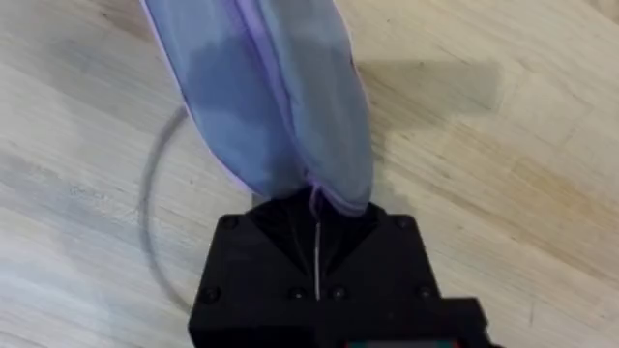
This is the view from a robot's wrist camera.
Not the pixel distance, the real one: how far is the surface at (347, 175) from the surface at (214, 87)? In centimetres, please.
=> Straight line: 7.5cm.
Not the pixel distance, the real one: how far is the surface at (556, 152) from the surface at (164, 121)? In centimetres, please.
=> Straight line: 23.7cm.
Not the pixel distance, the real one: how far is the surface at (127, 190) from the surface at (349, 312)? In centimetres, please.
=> Straight line: 16.6cm.
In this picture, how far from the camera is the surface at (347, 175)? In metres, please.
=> 0.163m, roughly.
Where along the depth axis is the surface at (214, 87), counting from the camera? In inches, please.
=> 6.5in, roughly.
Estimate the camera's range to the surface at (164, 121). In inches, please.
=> Somewhere near 8.0in.
